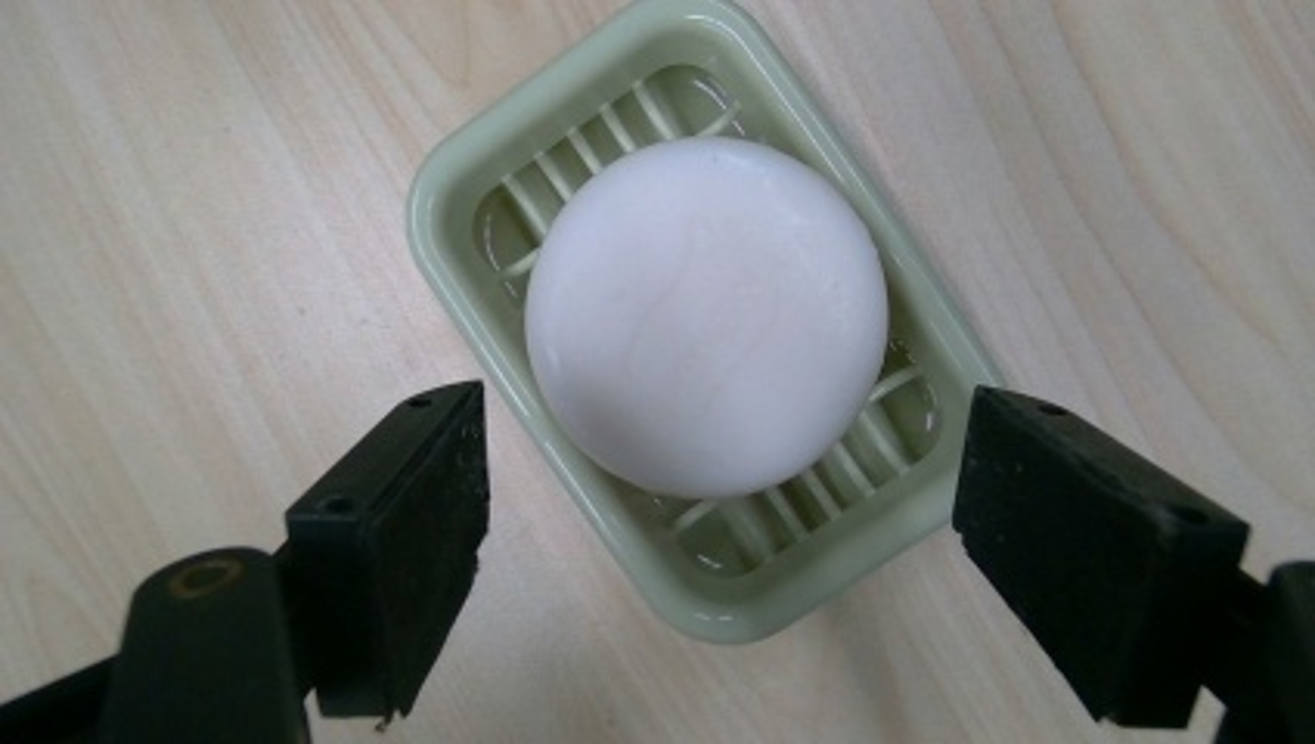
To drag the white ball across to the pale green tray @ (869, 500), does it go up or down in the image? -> down
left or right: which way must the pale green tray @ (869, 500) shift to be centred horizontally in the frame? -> left
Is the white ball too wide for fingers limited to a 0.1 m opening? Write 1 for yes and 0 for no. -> 0
